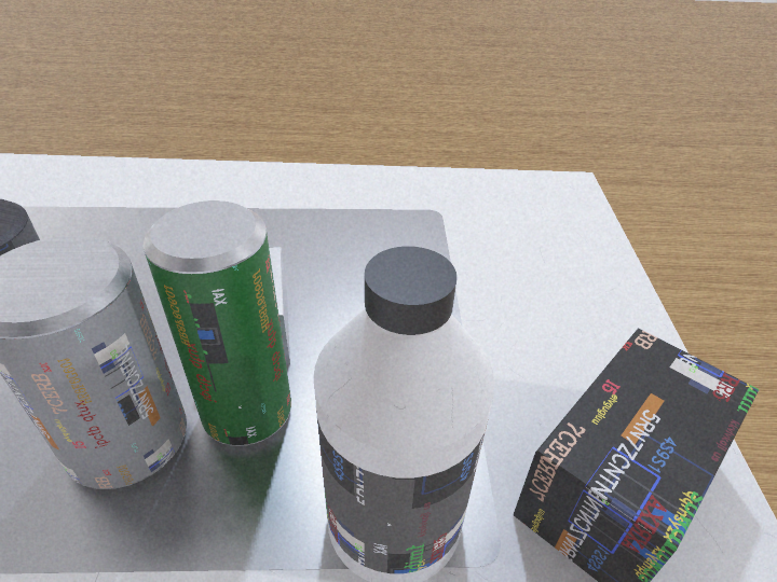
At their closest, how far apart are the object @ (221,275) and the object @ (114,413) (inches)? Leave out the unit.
0.3

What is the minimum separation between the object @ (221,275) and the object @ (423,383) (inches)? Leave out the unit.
1.9

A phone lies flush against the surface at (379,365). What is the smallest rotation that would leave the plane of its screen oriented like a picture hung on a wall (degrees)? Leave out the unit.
34

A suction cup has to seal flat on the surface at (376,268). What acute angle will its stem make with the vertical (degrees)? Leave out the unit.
0

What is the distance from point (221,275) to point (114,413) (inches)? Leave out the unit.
3.5

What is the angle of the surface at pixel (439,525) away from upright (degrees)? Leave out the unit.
0

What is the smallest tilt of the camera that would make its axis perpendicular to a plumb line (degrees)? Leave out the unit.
41

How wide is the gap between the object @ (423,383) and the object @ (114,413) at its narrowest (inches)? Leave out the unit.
3.6

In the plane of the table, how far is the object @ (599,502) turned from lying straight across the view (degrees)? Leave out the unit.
47

